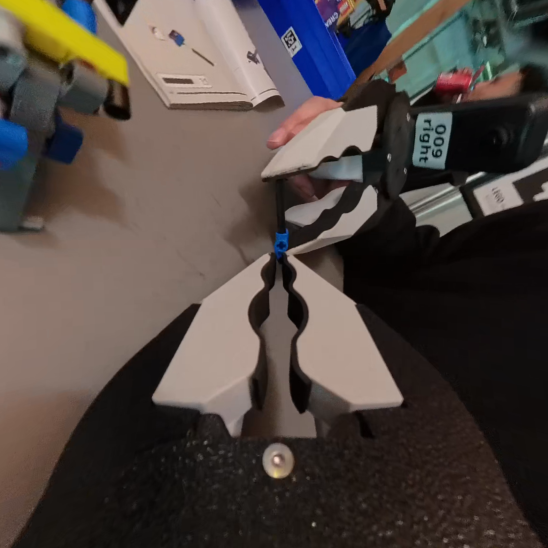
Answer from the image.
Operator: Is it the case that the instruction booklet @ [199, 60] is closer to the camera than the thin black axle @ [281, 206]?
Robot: Nope.
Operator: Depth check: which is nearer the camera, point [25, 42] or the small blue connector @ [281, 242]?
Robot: point [25, 42]
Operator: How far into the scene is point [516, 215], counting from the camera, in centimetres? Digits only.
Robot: 28.2
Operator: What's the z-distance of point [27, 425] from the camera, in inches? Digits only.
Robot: 3.1
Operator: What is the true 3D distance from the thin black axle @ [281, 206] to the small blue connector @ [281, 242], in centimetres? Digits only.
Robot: 2.0
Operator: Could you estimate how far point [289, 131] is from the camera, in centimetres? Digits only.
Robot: 17.0
